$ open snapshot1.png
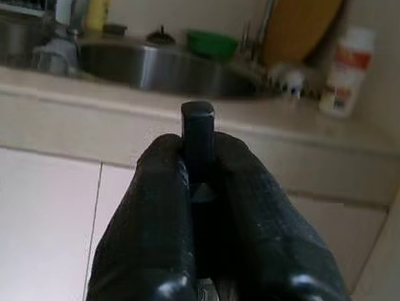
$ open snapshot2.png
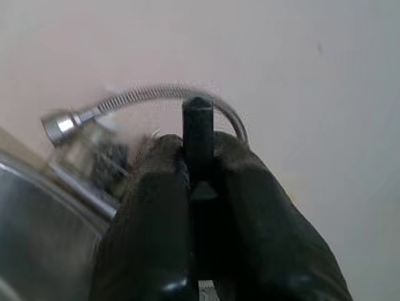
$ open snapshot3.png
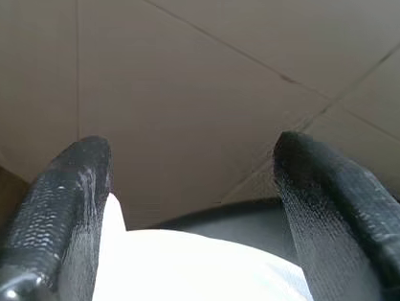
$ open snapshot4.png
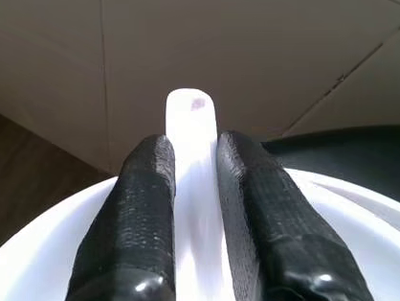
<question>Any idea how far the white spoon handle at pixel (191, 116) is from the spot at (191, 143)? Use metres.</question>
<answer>About 0.010 m</answer>
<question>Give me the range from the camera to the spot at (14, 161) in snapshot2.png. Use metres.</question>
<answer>About 0.583 m</answer>
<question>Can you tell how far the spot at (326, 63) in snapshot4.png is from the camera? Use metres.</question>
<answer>About 0.262 m</answer>
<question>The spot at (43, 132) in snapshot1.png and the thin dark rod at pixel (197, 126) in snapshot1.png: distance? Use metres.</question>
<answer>About 0.428 m</answer>
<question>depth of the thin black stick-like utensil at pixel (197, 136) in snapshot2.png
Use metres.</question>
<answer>About 0.085 m</answer>
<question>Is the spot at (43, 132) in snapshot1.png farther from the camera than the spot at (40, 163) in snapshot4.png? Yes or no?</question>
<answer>No</answer>
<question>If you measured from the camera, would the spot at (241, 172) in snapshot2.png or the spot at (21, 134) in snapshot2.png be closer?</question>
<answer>The spot at (241, 172) in snapshot2.png</answer>
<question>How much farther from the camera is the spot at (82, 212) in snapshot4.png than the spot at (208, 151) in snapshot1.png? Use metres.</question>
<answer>0.032 m</answer>
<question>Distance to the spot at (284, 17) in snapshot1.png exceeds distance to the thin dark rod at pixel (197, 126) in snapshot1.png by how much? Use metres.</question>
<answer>About 0.788 m</answer>
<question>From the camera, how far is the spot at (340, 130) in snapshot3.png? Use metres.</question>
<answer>About 0.275 m</answer>
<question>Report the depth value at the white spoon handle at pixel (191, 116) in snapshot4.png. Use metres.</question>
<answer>About 0.118 m</answer>
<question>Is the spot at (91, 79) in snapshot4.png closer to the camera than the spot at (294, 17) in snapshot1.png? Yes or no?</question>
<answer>Yes</answer>
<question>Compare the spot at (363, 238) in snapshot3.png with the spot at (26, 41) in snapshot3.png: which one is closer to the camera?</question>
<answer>The spot at (363, 238) in snapshot3.png</answer>
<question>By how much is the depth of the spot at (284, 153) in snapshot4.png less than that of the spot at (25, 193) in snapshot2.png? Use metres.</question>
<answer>0.398 m</answer>
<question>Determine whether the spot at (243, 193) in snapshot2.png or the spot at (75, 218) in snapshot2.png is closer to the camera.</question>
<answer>The spot at (243, 193) in snapshot2.png</answer>
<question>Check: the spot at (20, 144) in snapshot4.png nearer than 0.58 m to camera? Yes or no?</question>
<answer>No</answer>
